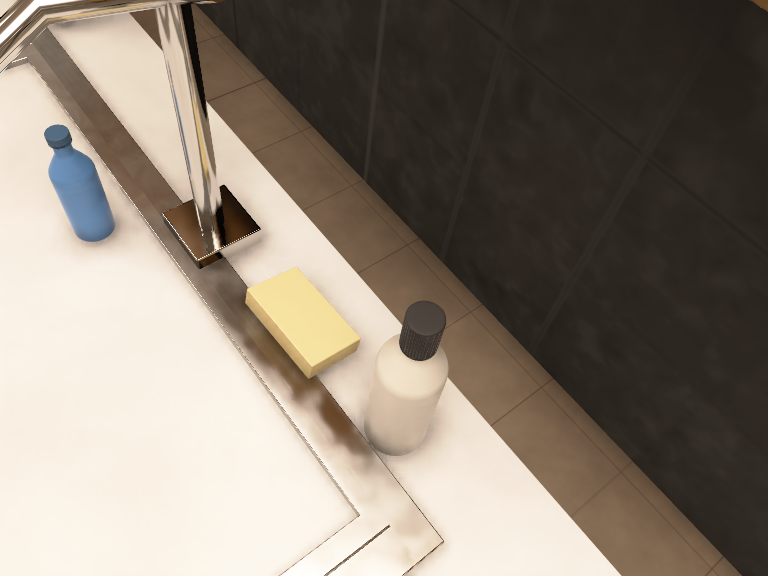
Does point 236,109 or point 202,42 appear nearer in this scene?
point 236,109

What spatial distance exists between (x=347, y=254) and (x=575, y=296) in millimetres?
1380

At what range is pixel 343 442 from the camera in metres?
0.798

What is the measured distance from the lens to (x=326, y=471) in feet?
2.563

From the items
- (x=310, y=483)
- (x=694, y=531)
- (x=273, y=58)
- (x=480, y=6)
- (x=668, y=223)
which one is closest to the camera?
(x=668, y=223)

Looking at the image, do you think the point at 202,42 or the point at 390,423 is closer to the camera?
the point at 390,423

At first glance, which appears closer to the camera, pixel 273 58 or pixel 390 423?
pixel 390 423

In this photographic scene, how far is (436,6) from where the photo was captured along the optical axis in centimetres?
70.3

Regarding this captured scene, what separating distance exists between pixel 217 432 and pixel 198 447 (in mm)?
27

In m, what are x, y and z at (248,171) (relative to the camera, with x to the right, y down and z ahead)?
(-0.208, -0.179, 1.034)

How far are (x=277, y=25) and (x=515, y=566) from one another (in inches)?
31.70

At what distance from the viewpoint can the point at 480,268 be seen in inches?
34.45

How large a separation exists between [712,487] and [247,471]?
0.510m

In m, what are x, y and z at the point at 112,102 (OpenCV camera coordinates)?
(-0.438, -0.299, 1.088)

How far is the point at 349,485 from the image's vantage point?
30.34 inches

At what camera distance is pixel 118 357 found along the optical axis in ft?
2.762

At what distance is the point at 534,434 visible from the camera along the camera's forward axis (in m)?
1.811

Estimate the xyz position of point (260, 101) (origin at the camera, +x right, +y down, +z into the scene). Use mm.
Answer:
(-444, -671, 2425)

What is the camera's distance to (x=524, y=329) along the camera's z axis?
86.0 cm

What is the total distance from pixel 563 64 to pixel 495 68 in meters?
0.089

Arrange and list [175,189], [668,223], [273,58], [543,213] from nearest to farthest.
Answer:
1. [668,223]
2. [543,213]
3. [175,189]
4. [273,58]

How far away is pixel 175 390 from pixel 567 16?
60.0 centimetres

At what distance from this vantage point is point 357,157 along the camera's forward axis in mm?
1000
